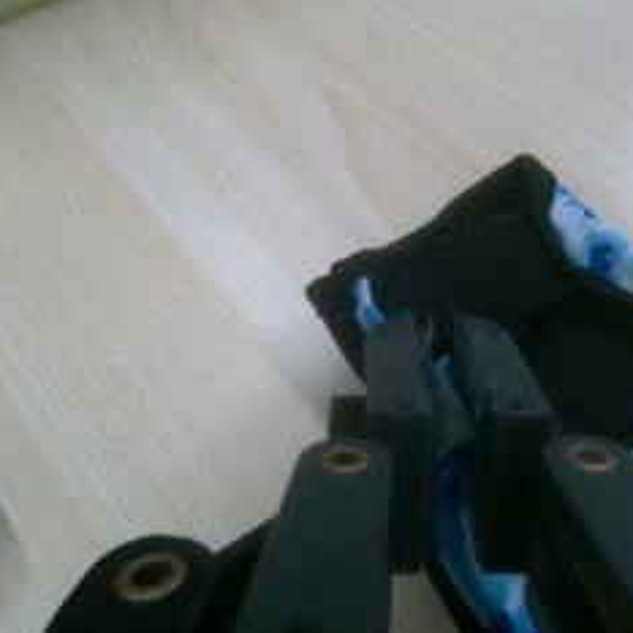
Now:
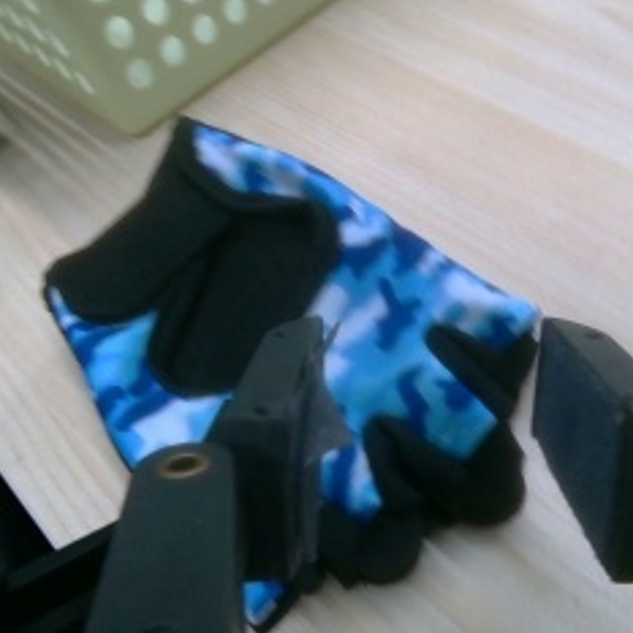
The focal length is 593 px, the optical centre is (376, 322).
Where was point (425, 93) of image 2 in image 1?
[68, 157]
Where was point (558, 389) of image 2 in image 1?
on the gripper
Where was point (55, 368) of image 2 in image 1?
out of view
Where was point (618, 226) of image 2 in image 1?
[185, 393]
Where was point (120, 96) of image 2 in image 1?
out of view
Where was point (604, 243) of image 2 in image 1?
[157, 413]
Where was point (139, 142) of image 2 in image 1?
out of view
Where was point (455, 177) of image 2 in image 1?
[38, 283]
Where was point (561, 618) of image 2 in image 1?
out of view
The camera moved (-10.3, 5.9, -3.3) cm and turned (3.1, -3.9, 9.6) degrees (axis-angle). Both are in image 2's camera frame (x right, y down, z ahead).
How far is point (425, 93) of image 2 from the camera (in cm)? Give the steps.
Match in image 1: (68, 157)
Lens distortion: small
With the camera's turn undone = (68, 157) rotated by (-3.1, 3.9, -9.6) degrees = (101, 244)
Shift in x = 101 - 425 = -324 px
Pixels from centre = 101 - 376 = -275 px
Depth = (focal length * move right - pixels from centre * move ahead) / shift = (593 * (-10.3) - (-275) * (-3.3)) / (-324) = (-6107.9 - 907.5) / (-324) = -7015.4 / (-324) = 21.7 cm
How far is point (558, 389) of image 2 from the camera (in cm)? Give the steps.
Match in image 1: it moves with the camera, so can't triangulate
Depth: about 9.2 cm
